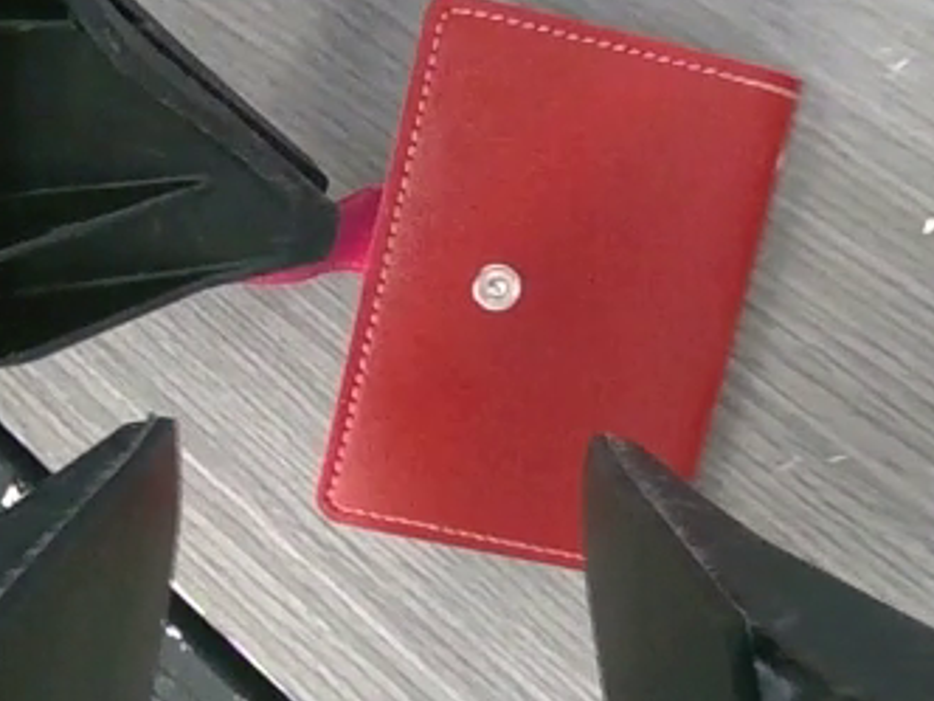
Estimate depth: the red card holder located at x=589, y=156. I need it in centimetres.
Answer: Estimated at 23.4 cm.
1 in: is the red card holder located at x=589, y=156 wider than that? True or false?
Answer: true
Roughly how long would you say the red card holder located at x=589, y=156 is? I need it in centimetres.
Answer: Best guess, 10.5 cm.
